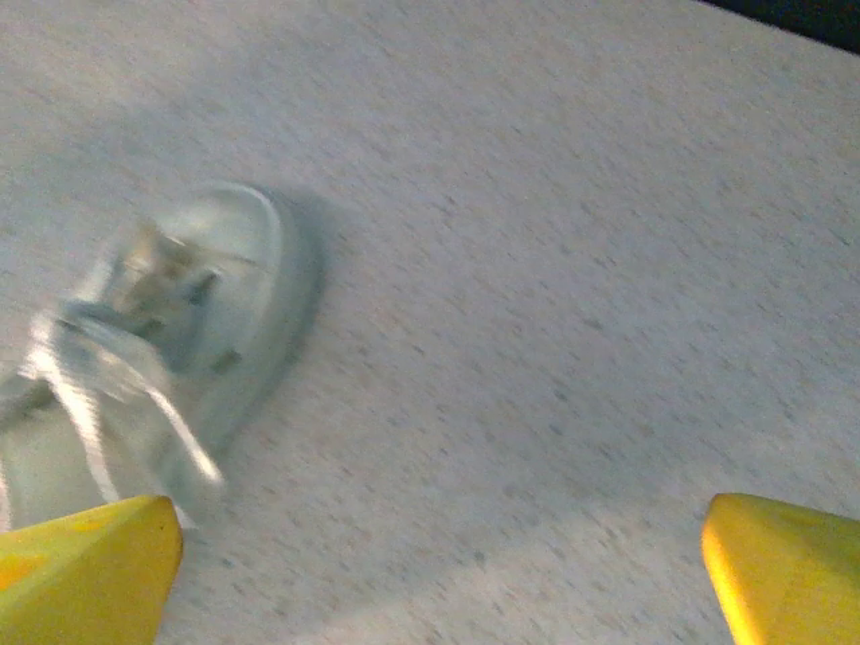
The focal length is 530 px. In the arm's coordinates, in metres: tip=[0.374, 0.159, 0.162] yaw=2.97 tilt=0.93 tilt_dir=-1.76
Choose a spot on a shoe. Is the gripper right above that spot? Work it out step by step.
Shoe: pixel (188, 336)
Spot straight below the gripper: (435, 565)
Offset right in the picture: about -0.101 m
Offset up in the picture: about 0.084 m
Picture right, in the arm's axes = (cos(yaw), sin(yaw)) = (cos(2.97), sin(2.97)) = (-0.985, 0.171)
Picture up, in the arm's axes = (-sin(yaw), cos(yaw)) = (-0.171, -0.985)
Move = offset right * picture right + offset up * picture up = -0.101 * (-0.985, 0.171) + 0.084 * (-0.171, -0.985) = (0.085, -0.100) m
Target = tip + move = (0.374, 0.159) + (0.085, -0.100) = (0.459, 0.059) m
Distance to move = sqrt(0.085^2 + (-0.100)^2) = 0.131 m
Lined up (within 0.02 m)? 0.131 >= 0.02, so no
